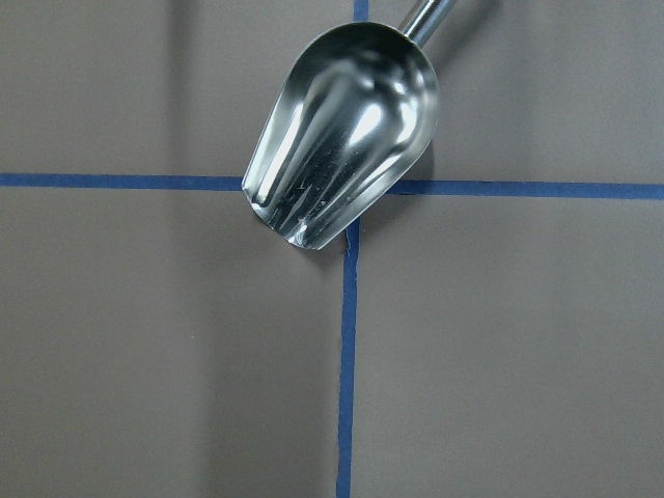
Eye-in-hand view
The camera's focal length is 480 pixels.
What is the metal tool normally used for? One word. Scooping
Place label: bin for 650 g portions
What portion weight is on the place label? 650 g
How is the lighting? Dim, with soft shadows
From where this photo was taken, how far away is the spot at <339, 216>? Roughly 12.3 inches
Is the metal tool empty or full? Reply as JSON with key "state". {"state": "empty"}
